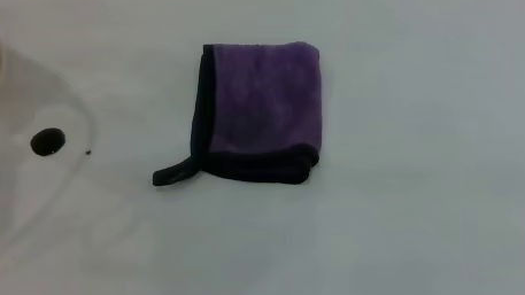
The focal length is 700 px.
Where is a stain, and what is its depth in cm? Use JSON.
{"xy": [48, 140], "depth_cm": 57.4}
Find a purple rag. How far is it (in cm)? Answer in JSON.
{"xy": [255, 132], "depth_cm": 56.1}
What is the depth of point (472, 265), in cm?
51.3
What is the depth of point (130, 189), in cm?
54.9
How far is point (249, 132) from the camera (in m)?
0.56
